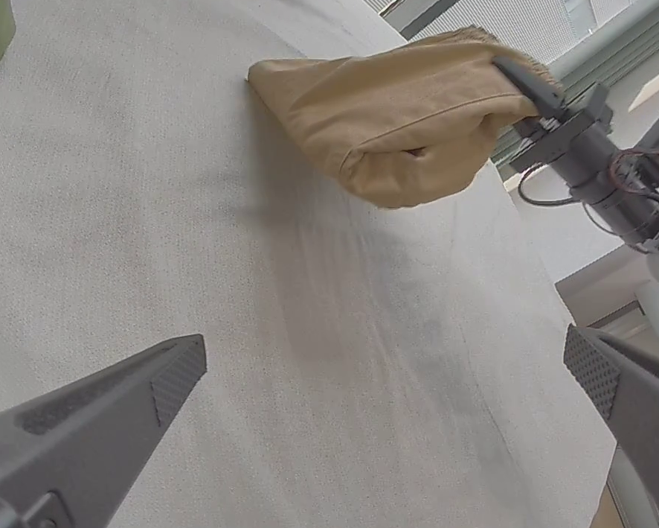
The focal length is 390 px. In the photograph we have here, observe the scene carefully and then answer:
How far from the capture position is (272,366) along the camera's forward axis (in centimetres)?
26.5

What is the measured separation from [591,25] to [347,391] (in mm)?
1999

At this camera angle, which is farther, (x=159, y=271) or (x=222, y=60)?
(x=222, y=60)

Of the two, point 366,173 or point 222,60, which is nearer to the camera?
point 366,173

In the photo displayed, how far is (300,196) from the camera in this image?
0.362 m

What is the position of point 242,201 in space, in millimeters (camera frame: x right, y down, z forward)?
(-70, -47, 303)

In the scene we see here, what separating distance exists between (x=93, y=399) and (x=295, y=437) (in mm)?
208

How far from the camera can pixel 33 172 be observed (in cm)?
18.6

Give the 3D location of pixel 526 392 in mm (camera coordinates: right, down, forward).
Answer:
(282, 205, 538)

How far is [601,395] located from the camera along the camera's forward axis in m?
0.079

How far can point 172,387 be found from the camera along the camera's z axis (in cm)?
9.4

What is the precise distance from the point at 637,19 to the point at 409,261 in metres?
1.861

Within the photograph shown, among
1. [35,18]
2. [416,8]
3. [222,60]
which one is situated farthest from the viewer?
[416,8]

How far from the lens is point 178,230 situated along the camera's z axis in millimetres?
250

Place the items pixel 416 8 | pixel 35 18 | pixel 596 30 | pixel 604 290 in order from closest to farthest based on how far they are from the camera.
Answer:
pixel 35 18, pixel 416 8, pixel 596 30, pixel 604 290

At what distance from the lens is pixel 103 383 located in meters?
0.072

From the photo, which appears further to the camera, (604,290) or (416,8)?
(604,290)

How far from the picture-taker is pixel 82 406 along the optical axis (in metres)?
0.063

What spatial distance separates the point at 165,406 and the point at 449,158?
25.1 centimetres

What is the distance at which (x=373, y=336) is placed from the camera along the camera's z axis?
0.355 m

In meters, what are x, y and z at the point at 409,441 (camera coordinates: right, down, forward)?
(0.064, 0.154, 0.327)

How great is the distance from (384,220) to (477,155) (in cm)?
19.1
